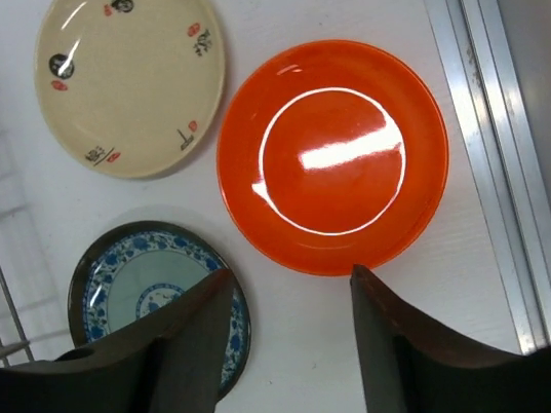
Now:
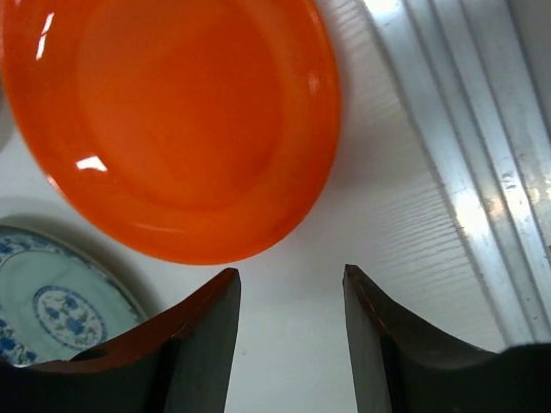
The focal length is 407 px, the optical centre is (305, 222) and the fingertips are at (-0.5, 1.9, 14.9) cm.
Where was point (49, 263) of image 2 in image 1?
[175, 263]
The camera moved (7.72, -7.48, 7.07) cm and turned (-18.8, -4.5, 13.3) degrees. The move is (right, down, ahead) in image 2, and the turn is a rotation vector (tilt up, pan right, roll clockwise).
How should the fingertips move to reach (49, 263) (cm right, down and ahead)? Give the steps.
In image 1: (175, 263)
Lens distortion: small
Without the rotation = (175, 263) rotated by (18.8, 4.5, -13.3) degrees = (206, 155)
Shift in x = 206 − 49 = 157 px
Pixels from centre = 206 − 305 = -99 px
Depth = (focal length × move right − pixels from centre × move ahead) ÷ shift = (407 × 7.72 − (-99) × 7.07) ÷ 157 = (3142.04 − (-699.93)) ÷ 157 = 3841.97 ÷ 157 = 24.5 cm
Right of the camera ≈ -15.6 cm
Down from the camera ≈ 2.5 cm
From the fingertips = (right, down, depth) − fingertips = (-15.6, 2.5, 24.5) − (-0.5, 1.9, 14.9) = (-15.1, 0.6, 9.6) cm
Is that point where the fingertips would close? no
